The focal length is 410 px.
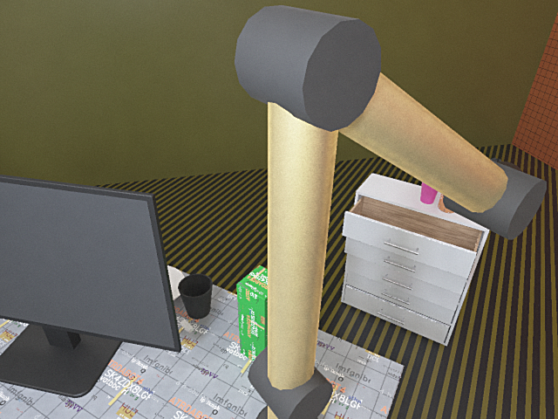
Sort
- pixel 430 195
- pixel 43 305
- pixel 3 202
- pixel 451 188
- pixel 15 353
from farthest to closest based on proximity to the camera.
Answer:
1. pixel 430 195
2. pixel 15 353
3. pixel 43 305
4. pixel 3 202
5. pixel 451 188

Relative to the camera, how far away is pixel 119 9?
248.9 centimetres

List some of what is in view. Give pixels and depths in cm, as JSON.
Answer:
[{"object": "cup", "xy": [193, 289], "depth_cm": 94.2}, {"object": "monitor", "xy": [79, 281], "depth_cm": 69.7}]

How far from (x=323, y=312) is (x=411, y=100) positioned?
1747 mm

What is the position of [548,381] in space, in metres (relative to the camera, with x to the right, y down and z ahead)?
(1.148, 0.729, 1.734)

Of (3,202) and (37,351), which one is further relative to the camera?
(37,351)

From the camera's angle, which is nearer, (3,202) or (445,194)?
(445,194)

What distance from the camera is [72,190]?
0.590m

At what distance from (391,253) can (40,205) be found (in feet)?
4.434

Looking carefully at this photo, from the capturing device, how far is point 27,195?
61.4 centimetres

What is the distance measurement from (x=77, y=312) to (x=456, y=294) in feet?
4.674

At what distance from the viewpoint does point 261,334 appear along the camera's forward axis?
76.4 centimetres

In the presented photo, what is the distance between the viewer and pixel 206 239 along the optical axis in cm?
252.1

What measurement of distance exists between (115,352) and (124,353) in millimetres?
17

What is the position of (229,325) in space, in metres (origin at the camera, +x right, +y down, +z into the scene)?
(-0.110, 0.257, 0.908)

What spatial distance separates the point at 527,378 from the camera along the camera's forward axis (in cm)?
174.2

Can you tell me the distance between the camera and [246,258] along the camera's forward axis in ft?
7.787

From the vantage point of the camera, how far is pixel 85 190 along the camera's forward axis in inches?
23.04
